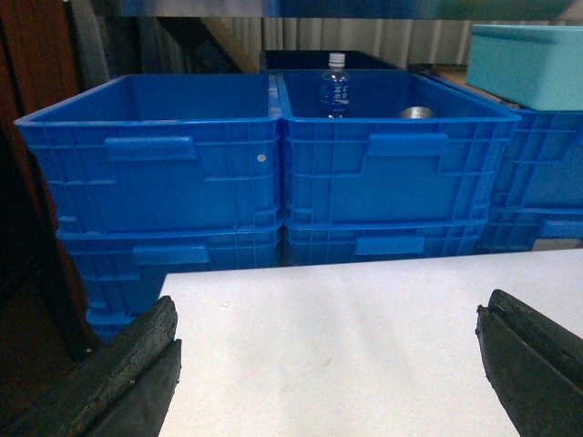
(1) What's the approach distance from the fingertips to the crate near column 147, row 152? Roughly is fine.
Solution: About 34 centimeters.
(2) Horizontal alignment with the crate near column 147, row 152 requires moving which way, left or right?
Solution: Left.
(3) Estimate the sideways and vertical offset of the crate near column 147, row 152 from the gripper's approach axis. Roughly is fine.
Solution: Left: 19 centimeters, down: 8 centimeters.
